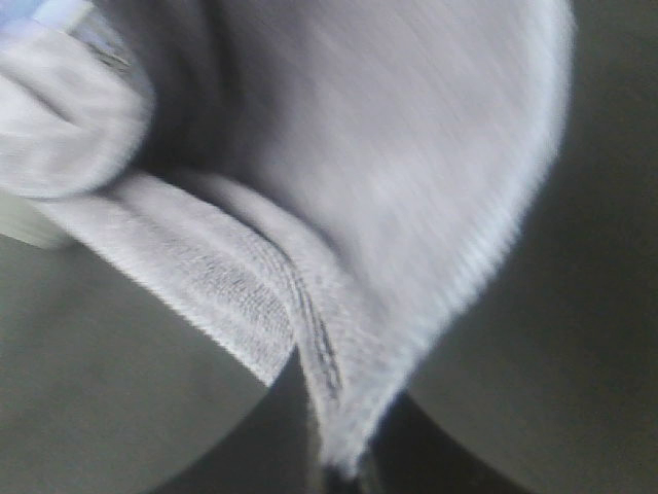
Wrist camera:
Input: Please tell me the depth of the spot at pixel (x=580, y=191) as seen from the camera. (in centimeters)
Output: The camera is 35.3cm from the spot at pixel (x=580, y=191).
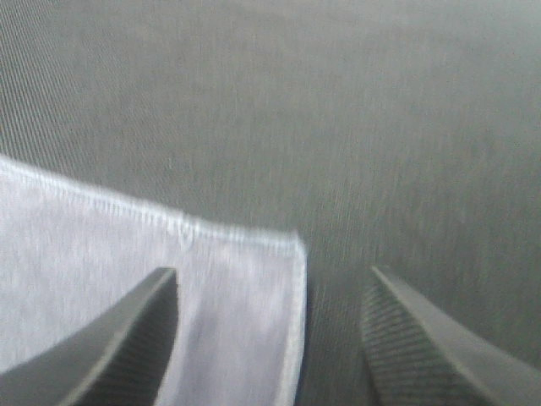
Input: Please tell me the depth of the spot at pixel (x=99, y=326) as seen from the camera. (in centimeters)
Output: The camera is 8.6cm from the spot at pixel (x=99, y=326).
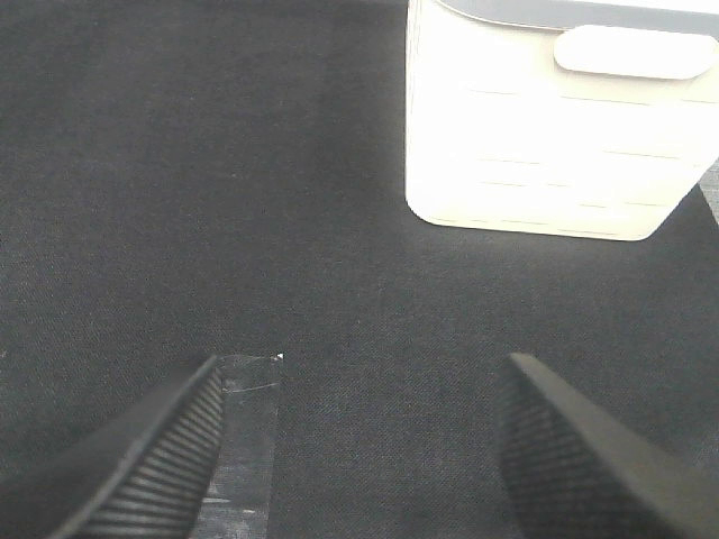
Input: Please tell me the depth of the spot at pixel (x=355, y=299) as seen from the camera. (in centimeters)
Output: The camera is 43.7cm from the spot at pixel (x=355, y=299).
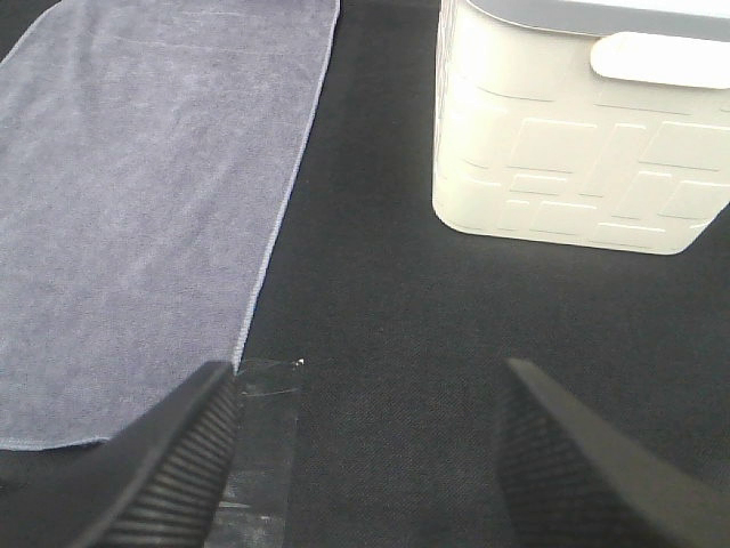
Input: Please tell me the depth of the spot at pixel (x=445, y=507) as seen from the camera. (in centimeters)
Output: The camera is 34.8cm from the spot at pixel (x=445, y=507).
